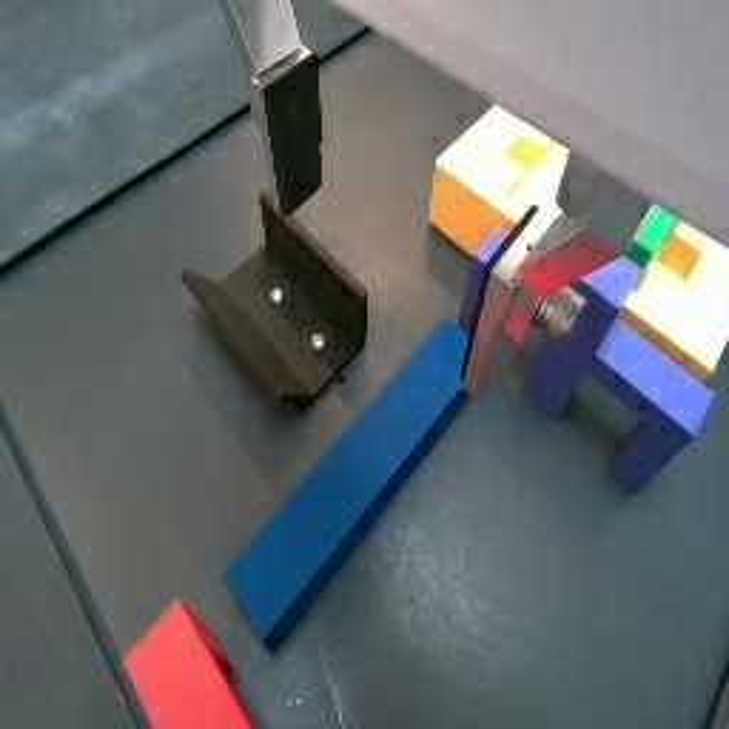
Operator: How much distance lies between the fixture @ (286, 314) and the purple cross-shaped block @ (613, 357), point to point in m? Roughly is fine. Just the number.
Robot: 0.24
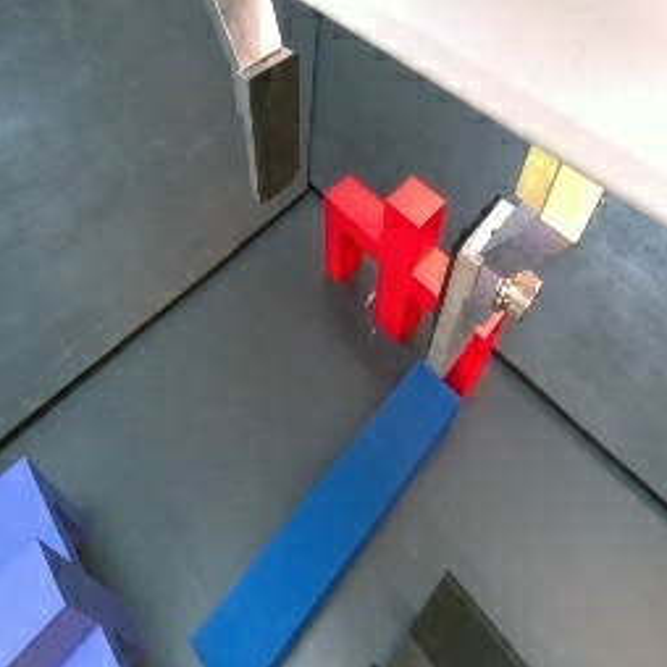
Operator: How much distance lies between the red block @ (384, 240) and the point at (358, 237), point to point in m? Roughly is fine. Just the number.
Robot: 0.03
